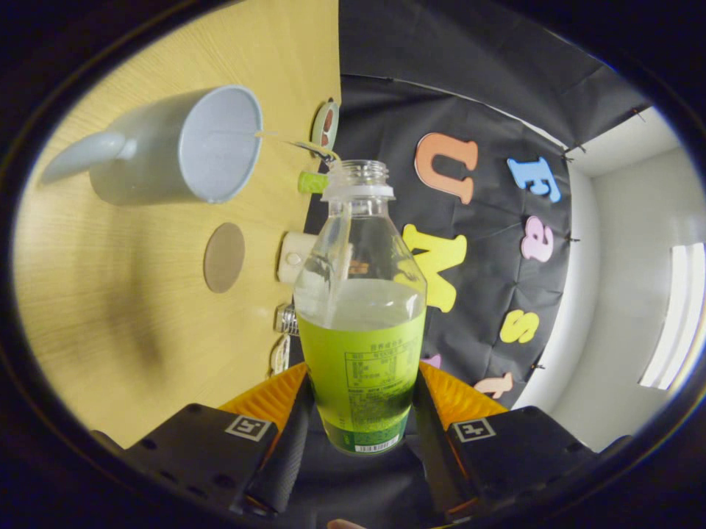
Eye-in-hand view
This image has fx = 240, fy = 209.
Question: At what distance from the camera does the round ornament at (325,123) appear? [centimetres] Roughly is fine. Digits only.
Answer: 60

Question: How far away from the viewer does the round brown coaster at (224,257) sit? [centimetres] Roughly is fine. Digits only.
Answer: 35

Question: Say whether point (329,245) sits closer to the lens than point (480,171) does. Write 1 for yes and 0 for no.
Answer: 1

